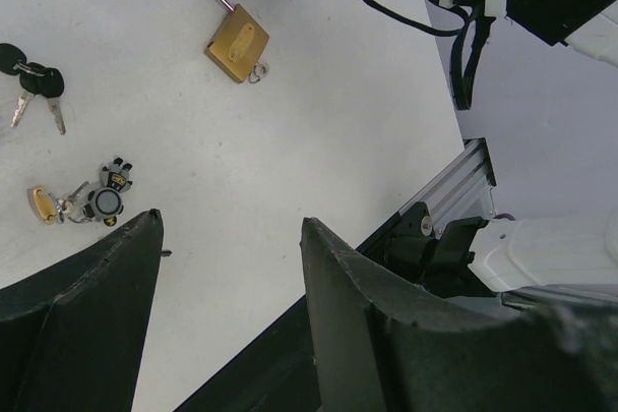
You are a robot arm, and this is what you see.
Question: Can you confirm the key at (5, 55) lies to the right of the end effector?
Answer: no

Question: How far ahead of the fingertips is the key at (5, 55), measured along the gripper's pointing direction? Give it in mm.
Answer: 200

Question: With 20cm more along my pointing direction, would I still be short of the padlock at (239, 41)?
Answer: yes

